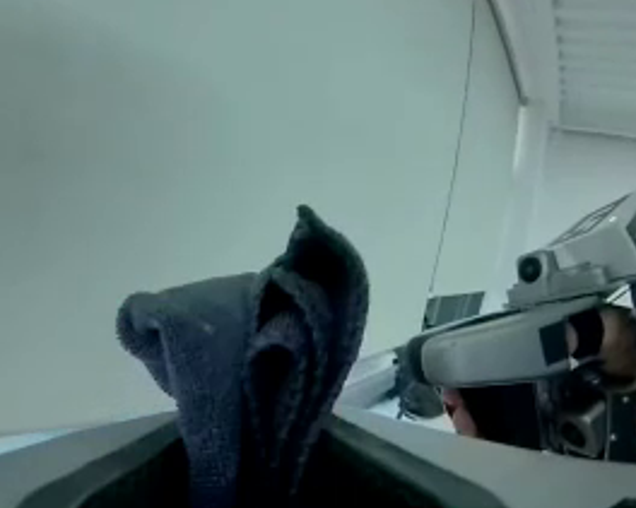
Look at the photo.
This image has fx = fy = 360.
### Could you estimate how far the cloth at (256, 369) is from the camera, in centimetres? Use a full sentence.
Along the camera's viewing axis, the cloth at (256, 369) is 8.8 cm out.

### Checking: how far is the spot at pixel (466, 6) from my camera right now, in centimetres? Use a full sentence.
The spot at pixel (466, 6) has a depth from the camera of 146.6 cm.

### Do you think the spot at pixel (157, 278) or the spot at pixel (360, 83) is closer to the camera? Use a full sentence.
Between the spot at pixel (157, 278) and the spot at pixel (360, 83), the one closer to the camera is the spot at pixel (157, 278).

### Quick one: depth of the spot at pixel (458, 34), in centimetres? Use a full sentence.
The distance from the camera to the spot at pixel (458, 34) is 141.4 cm.

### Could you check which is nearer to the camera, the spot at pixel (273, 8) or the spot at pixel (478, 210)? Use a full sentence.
From the camera's viewpoint, the closer of the spot at pixel (273, 8) and the spot at pixel (478, 210) is the spot at pixel (273, 8).

